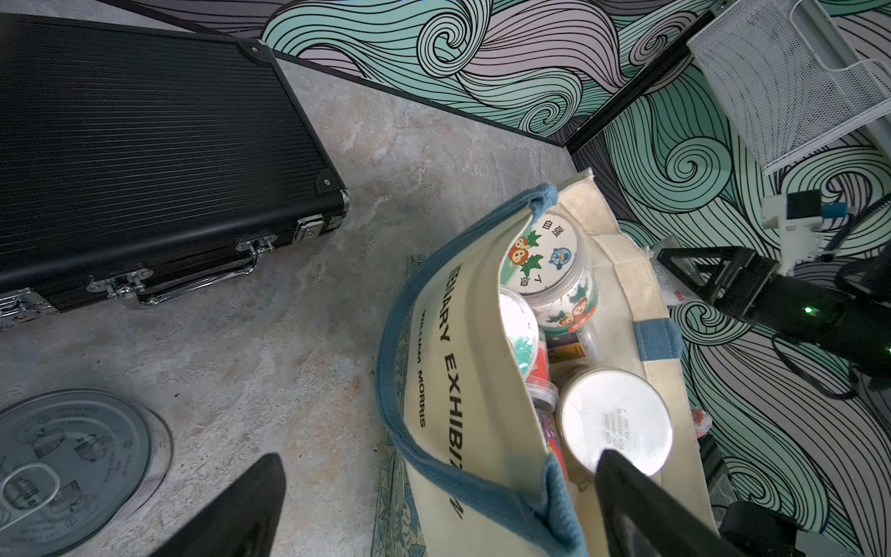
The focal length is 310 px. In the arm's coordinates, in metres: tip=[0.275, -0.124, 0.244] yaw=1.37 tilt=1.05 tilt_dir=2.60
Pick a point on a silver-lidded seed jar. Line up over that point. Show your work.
Silver-lidded seed jar: pixel (72, 468)
Spot straight below the gripper: (306, 462)
Error right in the picture ≈ -0.126 m
Error up in the picture ≈ -0.002 m
Picture right, in the arm's axes = (cos(yaw), sin(yaw)) = (cos(1.37), sin(1.37)) = (0.199, 0.980)
Picture up, in the arm's axes = (-sin(yaw), cos(yaw)) = (-0.980, 0.199)
Move = error right × picture right + error up × picture up = -0.126 × (0.199, 0.980) + (-0.002) × (-0.980, 0.199) = (-0.023, -0.124) m
Target = tip + move = (0.275, -0.124) + (-0.023, -0.124) = (0.252, -0.248) m
Length of the move = √((-0.023)² + (-0.124)²) = 0.126 m
Already lined up (within 0.02 m)? 0.126 ≥ 0.02, so no
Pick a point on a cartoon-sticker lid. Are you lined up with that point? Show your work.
Cartoon-sticker lid: pixel (547, 255)
Spot straight below the gripper: (306, 462)
Error right in the picture ≈ 0.136 m
Error up in the picture ≈ 0.144 m
Picture right, in the arm's axes = (cos(yaw), sin(yaw)) = (cos(1.37), sin(1.37)) = (0.199, 0.980)
Picture up, in the arm's axes = (-sin(yaw), cos(yaw)) = (-0.980, 0.199)
Move = error right × picture right + error up × picture up = 0.136 × (0.199, 0.980) + 0.144 × (-0.980, 0.199) = (-0.114, 0.162) m
Target = tip + move = (0.275, -0.124) + (-0.114, 0.162) = (0.161, 0.038) m
Length of the move = √((-0.114)² + 0.162²) = 0.198 m
Lined up (within 0.02 m)? 0.198 ≥ 0.02, so no
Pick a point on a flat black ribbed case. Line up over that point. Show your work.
Flat black ribbed case: pixel (144, 144)
Spot straight below the gripper: (306, 462)
Error right in the picture ≈ -0.172 m
Error up in the picture ≈ 0.210 m
Picture right, in the arm's axes = (cos(yaw), sin(yaw)) = (cos(1.37), sin(1.37)) = (0.199, 0.980)
Picture up, in the arm's axes = (-sin(yaw), cos(yaw)) = (-0.980, 0.199)
Move = error right × picture right + error up × picture up = -0.172 × (0.199, 0.980) + 0.210 × (-0.980, 0.199) = (-0.240, -0.127) m
Target = tip + move = (0.275, -0.124) + (-0.240, -0.127) = (0.035, -0.251) m
Length of the move = √((-0.240)² + (-0.127)²) = 0.272 m
Already lined up (within 0.02 m)? 0.272 ≥ 0.02, so no
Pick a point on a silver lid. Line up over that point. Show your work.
Silver lid: pixel (614, 424)
Spot straight below the gripper: (306, 462)
Error right in the picture ≈ 0.214 m
Error up in the picture ≈ 0.025 m
Picture right, in the arm's axes = (cos(yaw), sin(yaw)) = (cos(1.37), sin(1.37)) = (0.199, 0.980)
Picture up, in the arm's axes = (-sin(yaw), cos(yaw)) = (-0.980, 0.199)
Move = error right × picture right + error up × picture up = 0.214 × (0.199, 0.980) + 0.025 × (-0.980, 0.199) = (0.018, 0.215) m
Target = tip + move = (0.275, -0.124) + (0.018, 0.215) = (0.293, 0.091) m
Length of the move = √(0.018² + 0.215²) = 0.216 m
Already lined up (within 0.02 m)? 0.216 ≥ 0.02, so no
